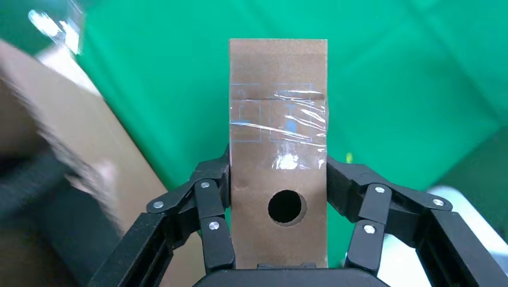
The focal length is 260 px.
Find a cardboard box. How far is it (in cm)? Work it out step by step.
Location: (277, 77)
Edge pixels: (230, 153), (326, 153)
Size in pixels = 326 − 230 = 96 px
Actual size ≈ 5.3 cm
Distance = focal length × actual size ÷ size in pixels = 260 × 5.3 ÷ 96 = 14.4 cm
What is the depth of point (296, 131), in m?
0.144
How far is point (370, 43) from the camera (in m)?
0.456
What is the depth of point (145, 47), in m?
0.400
